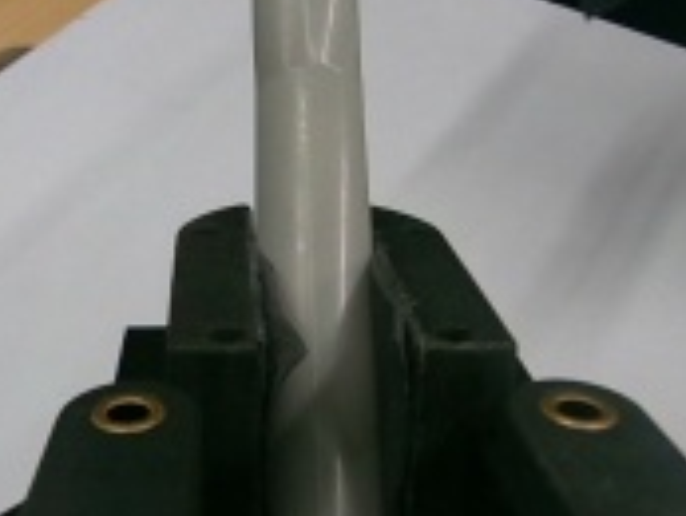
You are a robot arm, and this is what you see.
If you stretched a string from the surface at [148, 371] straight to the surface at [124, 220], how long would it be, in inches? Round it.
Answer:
15 inches.
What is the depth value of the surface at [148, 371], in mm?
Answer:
92 millimetres.
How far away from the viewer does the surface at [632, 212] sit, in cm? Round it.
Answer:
50 centimetres.
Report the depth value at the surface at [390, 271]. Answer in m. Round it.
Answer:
0.10 metres.
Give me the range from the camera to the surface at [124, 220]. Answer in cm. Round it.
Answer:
46 centimetres.
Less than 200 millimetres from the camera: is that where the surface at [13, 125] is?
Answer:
Nope.
